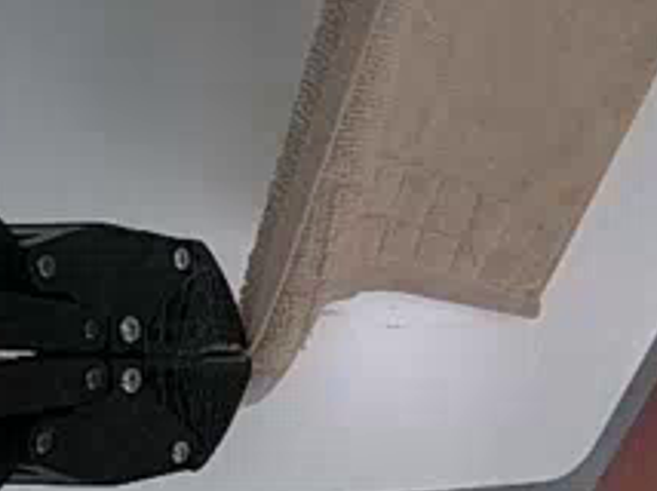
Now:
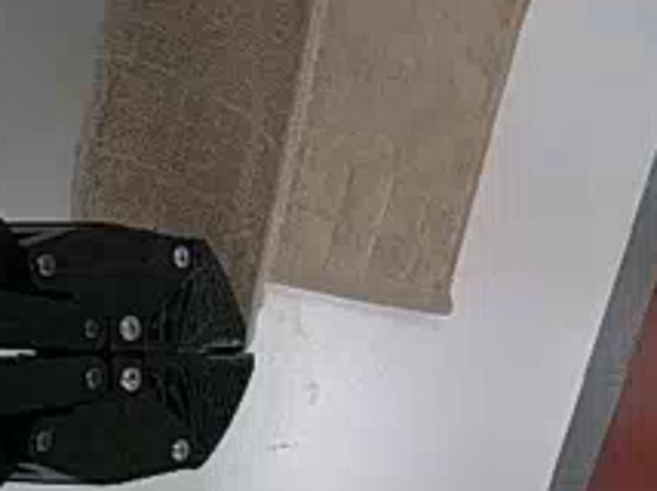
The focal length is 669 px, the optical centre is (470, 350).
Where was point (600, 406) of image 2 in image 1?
out of view
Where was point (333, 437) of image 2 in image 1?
[439, 329]
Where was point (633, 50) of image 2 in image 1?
out of view
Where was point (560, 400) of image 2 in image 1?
[651, 320]
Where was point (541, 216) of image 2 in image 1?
out of view
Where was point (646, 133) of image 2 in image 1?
out of view
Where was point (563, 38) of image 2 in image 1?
out of view
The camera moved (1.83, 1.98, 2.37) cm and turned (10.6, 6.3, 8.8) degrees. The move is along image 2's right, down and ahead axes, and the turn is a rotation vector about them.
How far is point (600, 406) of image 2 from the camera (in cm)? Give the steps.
In image 1: out of view, so can't triangulate
Depth by eye ~ 221.7 cm
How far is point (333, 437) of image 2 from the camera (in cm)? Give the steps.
In image 1: (439, 329)
Lens distortion: small
With the camera's turn undone = (439, 329) rotated by (-10.6, -6.3, -8.8) degrees = (371, 465)
Disparity in x = 371 - 333 = 38 px
Pixels from centre = 371 - 470 = -99 px
Depth = (focal length * move right - pixels from centre * move ahead) / disparity = (669 * 1.83 - (-99) * 2.37) / 38 = (1224.27 - (-234.63)) / 38 = 1458.9 / 38 = 38.4 cm
